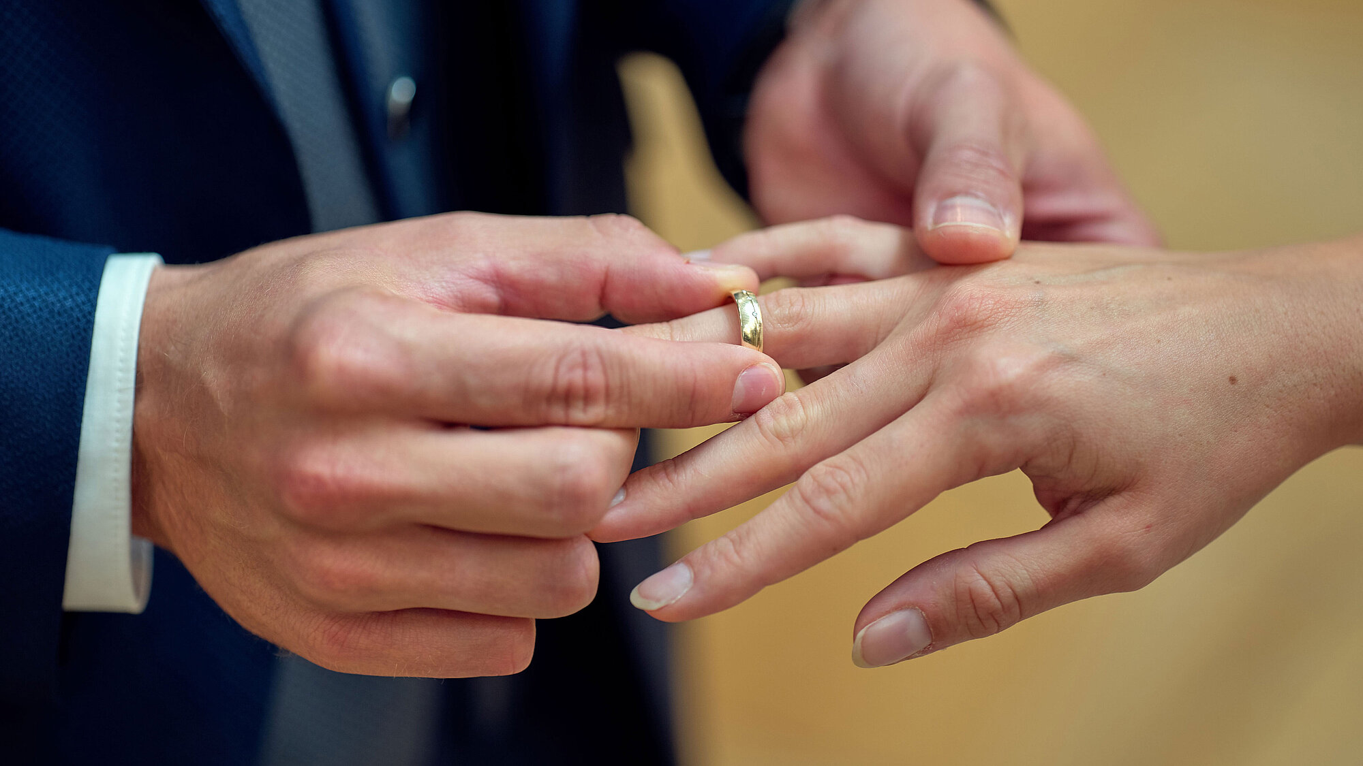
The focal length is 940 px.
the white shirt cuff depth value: 8in
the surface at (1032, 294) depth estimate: 10in
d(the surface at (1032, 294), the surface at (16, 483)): 10in
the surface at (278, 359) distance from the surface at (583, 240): 3in
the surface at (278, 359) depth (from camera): 7in
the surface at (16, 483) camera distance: 8in
